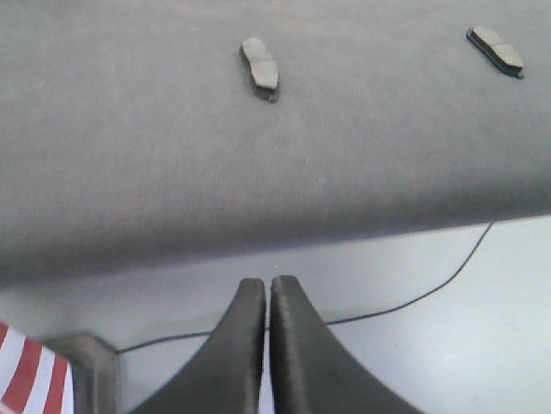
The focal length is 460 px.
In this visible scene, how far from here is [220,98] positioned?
0.52 m

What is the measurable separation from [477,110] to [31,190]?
0.50 meters

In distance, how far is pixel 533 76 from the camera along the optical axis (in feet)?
2.03

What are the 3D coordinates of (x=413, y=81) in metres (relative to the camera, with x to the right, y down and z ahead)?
(0.173, -0.158, 0.580)

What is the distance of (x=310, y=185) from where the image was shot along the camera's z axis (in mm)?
462

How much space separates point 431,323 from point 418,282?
0.12 m

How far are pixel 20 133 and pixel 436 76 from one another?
488mm

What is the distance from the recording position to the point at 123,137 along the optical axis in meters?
0.46

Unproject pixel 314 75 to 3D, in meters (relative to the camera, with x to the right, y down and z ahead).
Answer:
(0.048, -0.162, 0.564)

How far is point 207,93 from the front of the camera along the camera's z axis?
0.52 m

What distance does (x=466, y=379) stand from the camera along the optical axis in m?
1.23

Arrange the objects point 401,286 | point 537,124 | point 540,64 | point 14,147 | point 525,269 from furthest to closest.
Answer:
point 525,269 > point 401,286 > point 540,64 > point 537,124 > point 14,147

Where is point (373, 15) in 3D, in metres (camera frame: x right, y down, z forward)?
(0.142, -0.279, 0.669)

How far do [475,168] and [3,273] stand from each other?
0.47m

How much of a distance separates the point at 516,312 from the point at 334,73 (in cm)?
111.9

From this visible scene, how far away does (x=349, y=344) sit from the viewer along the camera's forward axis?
1.25 metres

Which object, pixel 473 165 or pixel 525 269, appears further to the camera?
pixel 525 269

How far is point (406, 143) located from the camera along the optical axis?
0.51m

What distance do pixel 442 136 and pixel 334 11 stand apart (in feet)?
0.88

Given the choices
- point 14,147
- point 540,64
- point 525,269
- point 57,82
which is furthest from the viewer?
point 525,269

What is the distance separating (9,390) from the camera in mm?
705

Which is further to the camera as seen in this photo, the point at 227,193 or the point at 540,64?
the point at 540,64

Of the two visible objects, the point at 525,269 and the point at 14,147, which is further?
the point at 525,269
